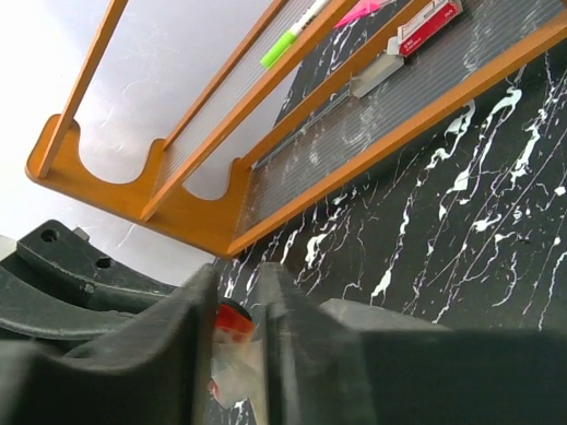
the spot at pixel (32, 217) distance to camera = 24.1 inches
the spot at pixel (105, 71) distance to camera = 24.6 inches
the spot at pixel (463, 296) distance to camera = 12.5 inches
the spot at pixel (240, 414) range from camera = 18.8 inches
closer: the spot at pixel (510, 44) or the spot at pixel (110, 18) = The spot at pixel (110, 18)
